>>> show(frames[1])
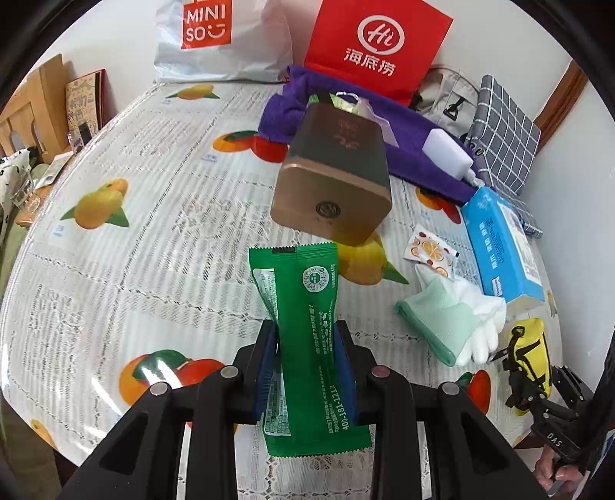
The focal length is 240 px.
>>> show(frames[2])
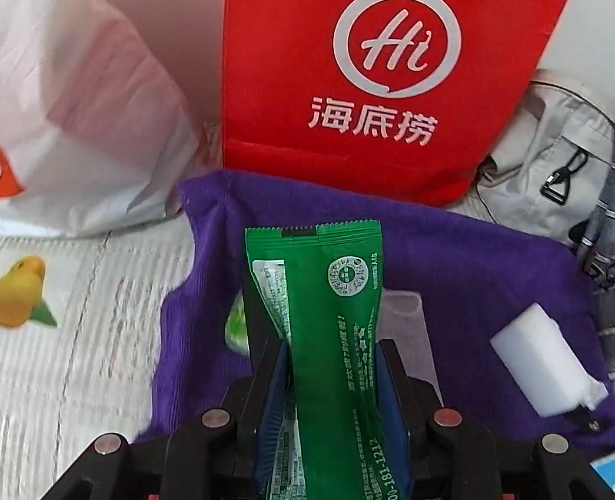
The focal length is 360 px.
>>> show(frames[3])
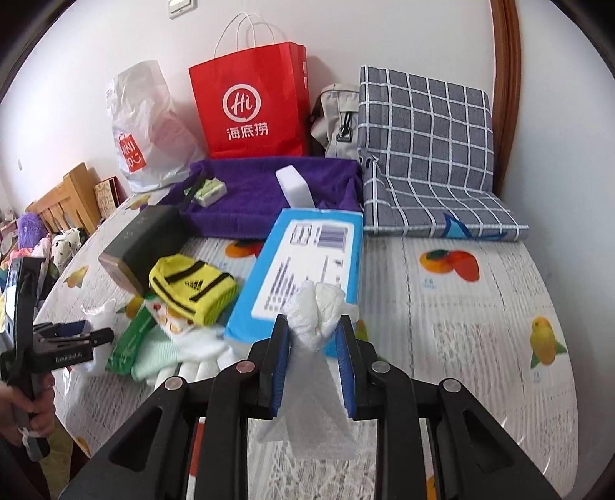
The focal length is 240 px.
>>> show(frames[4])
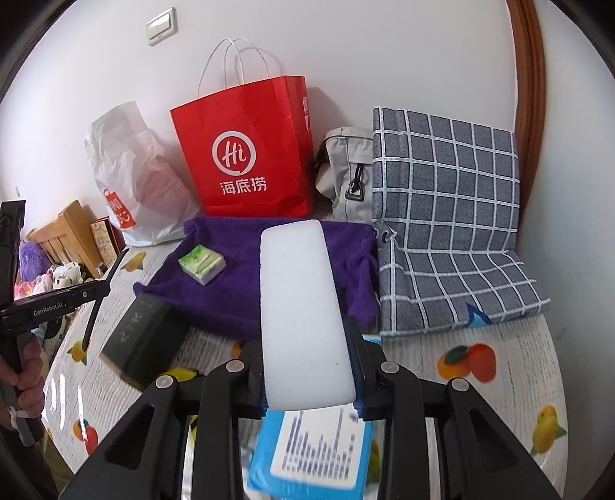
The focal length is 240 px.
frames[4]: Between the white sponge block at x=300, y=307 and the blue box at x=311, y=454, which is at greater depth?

The blue box.

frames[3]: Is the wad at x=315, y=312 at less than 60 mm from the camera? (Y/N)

N.

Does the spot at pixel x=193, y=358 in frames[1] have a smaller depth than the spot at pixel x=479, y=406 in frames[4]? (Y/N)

N.

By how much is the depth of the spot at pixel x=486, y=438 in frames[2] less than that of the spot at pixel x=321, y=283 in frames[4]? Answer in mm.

27 mm.

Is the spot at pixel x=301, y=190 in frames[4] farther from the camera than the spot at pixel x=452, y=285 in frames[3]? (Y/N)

Y.

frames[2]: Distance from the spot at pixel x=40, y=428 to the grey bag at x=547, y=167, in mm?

Approximately 476 mm.

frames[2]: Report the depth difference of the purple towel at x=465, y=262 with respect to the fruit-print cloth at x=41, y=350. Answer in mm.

Approximately 98 mm.

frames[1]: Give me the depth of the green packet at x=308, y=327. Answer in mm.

Approximately 119 mm.

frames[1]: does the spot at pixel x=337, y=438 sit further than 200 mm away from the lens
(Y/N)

N.

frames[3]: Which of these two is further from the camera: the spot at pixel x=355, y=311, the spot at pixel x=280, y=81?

The spot at pixel x=280, y=81.

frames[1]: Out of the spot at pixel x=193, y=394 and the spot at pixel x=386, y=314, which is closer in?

The spot at pixel x=193, y=394.

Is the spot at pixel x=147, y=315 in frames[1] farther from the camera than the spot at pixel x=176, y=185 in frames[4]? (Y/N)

N.

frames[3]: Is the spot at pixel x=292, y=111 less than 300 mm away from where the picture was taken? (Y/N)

N.

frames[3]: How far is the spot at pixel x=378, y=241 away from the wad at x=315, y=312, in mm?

Approximately 198 mm.

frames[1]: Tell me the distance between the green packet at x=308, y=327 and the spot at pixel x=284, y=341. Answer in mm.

Approximately 14 mm.

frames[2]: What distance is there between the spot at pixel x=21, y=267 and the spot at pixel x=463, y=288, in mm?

Approximately 371 mm.

